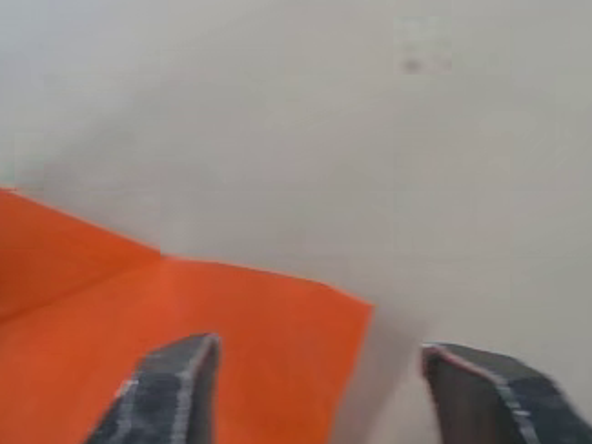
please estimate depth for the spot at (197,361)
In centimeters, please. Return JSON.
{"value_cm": 8.4}
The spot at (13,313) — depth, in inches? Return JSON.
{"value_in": 7.8}
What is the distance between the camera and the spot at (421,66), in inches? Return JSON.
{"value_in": 9.6}
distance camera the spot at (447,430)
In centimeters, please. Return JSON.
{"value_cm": 9.6}
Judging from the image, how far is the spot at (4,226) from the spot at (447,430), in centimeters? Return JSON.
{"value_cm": 15.2}
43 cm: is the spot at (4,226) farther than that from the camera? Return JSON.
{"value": false}
